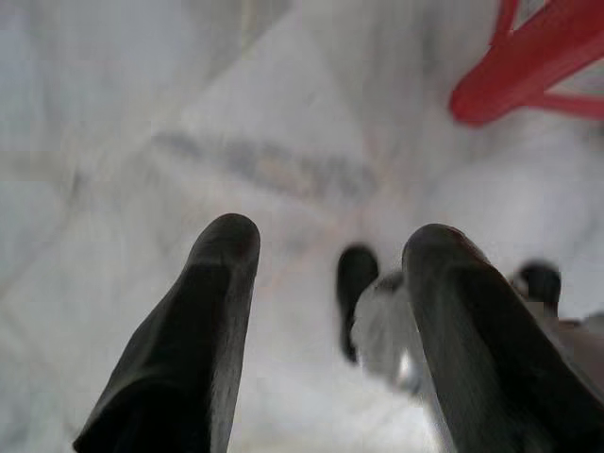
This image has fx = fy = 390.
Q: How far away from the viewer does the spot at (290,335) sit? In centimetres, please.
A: 65.4 centimetres.
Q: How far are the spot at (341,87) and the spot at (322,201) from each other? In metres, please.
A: 0.193 metres.
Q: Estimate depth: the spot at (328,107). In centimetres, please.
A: 64.1 centimetres.
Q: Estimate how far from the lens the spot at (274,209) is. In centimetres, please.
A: 64.9 centimetres.
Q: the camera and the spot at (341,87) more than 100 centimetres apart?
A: No.
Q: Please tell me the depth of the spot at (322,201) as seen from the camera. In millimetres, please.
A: 646 millimetres.
